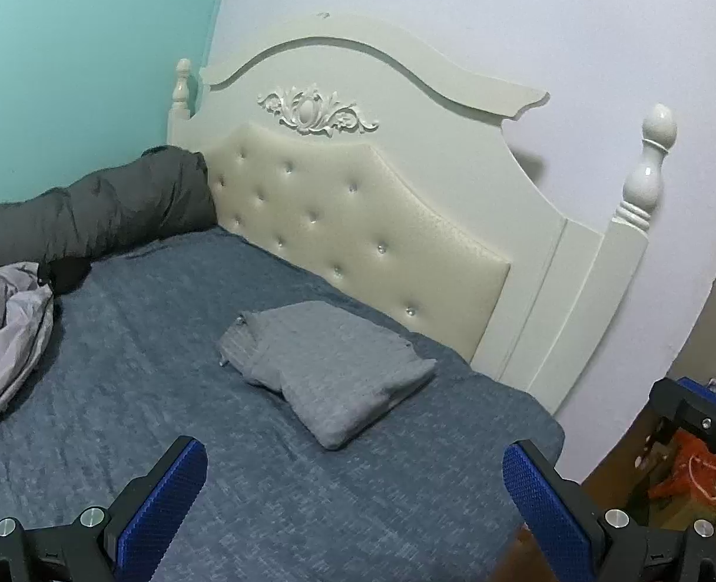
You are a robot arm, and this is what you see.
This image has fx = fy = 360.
> Which has the larger distance to the camera, the point at 619,166 or the blue bed cover at 247,525?
The point at 619,166.
> Nearer to camera: the point at 244,548, or the rolled dark grey duvet at 88,212?
The point at 244,548.
> Can you measure the rolled dark grey duvet at 88,212 to the padded headboard at 352,237 (centimetres)? Round it.
72 centimetres.
> How distant is the folded grey garment at 331,369 from the blue bed cover at 247,525 (centimetres)? Round it.
25 centimetres.
